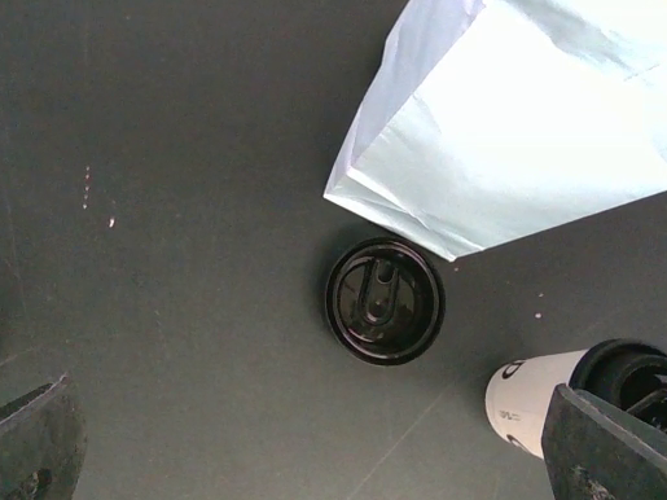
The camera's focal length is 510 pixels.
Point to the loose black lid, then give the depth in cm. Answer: (385, 301), 37.7cm
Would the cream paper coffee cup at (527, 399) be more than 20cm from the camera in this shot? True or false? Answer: true
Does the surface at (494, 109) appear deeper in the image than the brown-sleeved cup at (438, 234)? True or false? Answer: can't see any brown-sleeved cup
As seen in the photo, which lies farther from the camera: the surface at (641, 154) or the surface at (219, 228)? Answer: the surface at (219, 228)
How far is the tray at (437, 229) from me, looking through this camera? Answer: not visible
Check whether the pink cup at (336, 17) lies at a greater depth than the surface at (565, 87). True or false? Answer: no pink cup visible
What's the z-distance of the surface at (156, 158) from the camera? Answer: around 35.3cm
